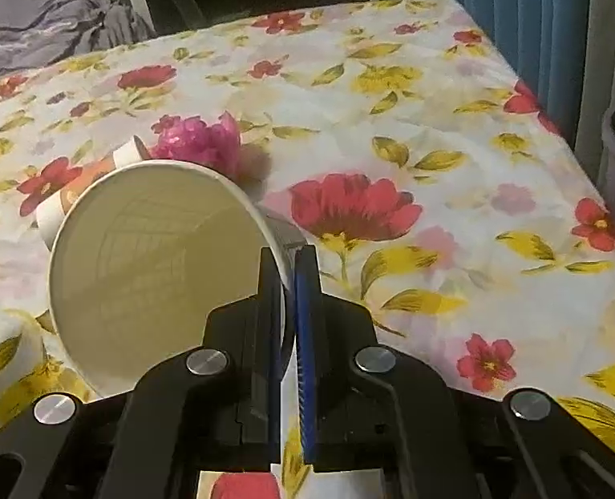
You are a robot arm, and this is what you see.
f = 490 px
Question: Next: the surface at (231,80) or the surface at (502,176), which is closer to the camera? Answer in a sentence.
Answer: Checking the surface at (231,80) against the surface at (502,176), the one with less depth is the surface at (502,176).

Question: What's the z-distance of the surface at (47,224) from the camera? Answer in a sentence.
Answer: The surface at (47,224) lies at roughly 10.7 inches from the camera.

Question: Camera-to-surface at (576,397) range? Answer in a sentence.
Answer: The distance from the camera to the surface at (576,397) is 7.7 inches.

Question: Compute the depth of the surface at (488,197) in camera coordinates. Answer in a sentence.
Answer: In this image, the depth of the surface at (488,197) is roughly 11.7 inches.

